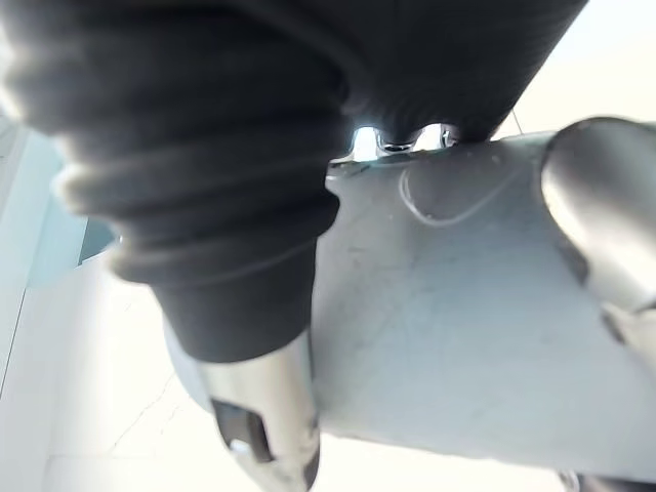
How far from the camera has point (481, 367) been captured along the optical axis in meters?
0.071

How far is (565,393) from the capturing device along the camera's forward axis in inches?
2.63

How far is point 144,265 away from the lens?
2.25 inches

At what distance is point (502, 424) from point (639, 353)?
31mm

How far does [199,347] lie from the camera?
6.9 cm

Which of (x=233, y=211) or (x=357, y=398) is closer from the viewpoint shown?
(x=233, y=211)

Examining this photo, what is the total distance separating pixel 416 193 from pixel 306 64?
0.149 feet

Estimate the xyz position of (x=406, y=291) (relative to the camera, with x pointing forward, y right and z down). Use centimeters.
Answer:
(7.9, 2.2, 0.8)

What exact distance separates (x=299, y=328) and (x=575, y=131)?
0.061 meters

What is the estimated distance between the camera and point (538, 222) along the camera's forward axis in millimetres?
72

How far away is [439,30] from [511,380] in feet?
0.235

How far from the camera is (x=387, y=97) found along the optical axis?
0.229ft

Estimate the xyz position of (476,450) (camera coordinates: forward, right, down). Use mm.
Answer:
(76, 38, 47)

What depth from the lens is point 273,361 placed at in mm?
72

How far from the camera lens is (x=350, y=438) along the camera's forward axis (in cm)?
8.7

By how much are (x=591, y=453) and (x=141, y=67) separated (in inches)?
4.33

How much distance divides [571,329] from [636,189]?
4.2 centimetres

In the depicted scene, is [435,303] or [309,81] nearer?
[309,81]

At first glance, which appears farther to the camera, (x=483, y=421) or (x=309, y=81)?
(x=483, y=421)

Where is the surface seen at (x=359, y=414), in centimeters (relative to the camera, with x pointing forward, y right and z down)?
(8.2, 1.0, 4.1)

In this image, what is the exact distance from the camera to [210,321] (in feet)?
0.213
